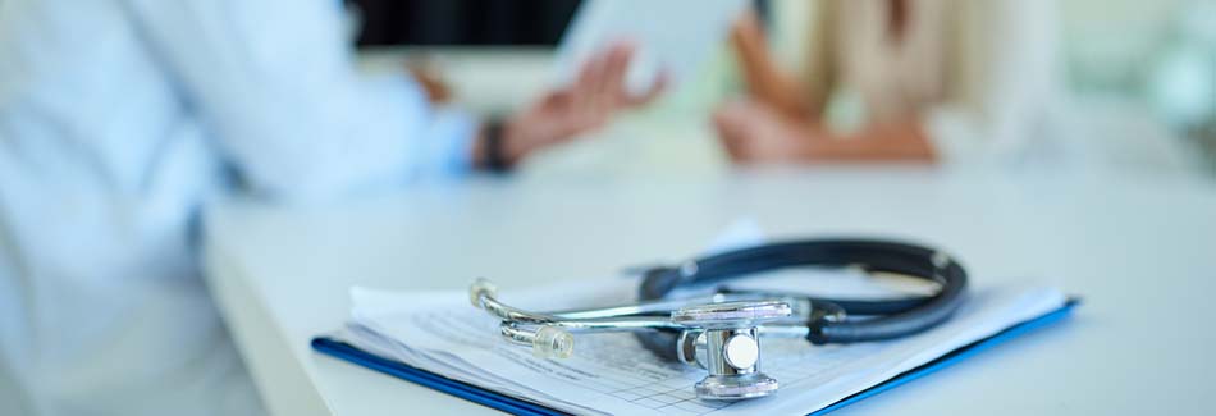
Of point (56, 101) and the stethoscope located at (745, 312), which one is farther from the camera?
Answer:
point (56, 101)
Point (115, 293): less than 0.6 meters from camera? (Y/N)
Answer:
N
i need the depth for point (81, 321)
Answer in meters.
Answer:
1.344 meters
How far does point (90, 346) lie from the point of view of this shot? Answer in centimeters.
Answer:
133.2 centimeters
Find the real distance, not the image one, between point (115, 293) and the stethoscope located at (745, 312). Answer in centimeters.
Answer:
66.1 centimeters
